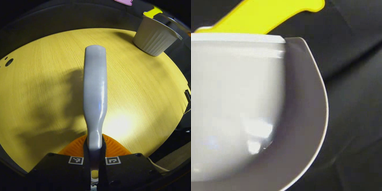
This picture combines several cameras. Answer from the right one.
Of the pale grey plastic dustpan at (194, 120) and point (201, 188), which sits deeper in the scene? The pale grey plastic dustpan at (194, 120).
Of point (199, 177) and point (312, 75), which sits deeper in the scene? Point (312, 75).
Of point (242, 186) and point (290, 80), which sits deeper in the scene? Point (290, 80).
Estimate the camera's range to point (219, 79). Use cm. 15 cm.
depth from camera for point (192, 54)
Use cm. 14 cm.
